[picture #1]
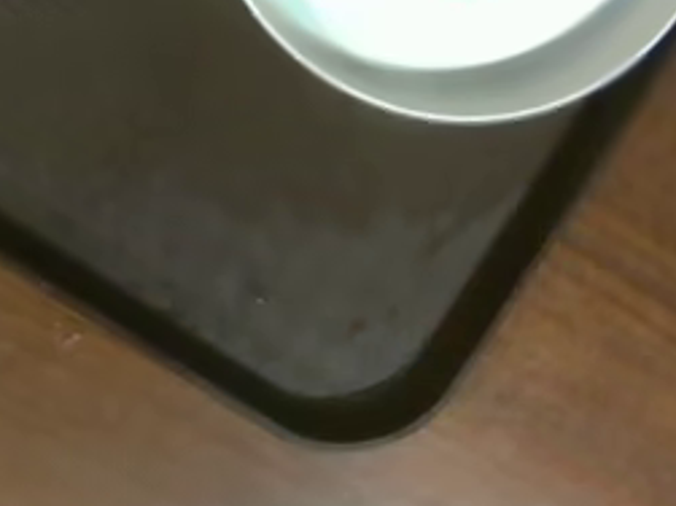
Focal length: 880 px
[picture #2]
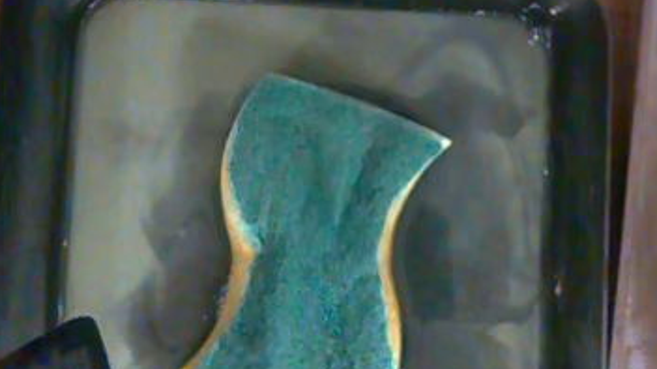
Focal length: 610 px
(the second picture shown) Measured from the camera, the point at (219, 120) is 8.9 inches away.
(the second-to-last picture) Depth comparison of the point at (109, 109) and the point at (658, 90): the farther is the point at (658, 90).
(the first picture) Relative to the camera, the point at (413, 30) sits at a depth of 12.8 inches.
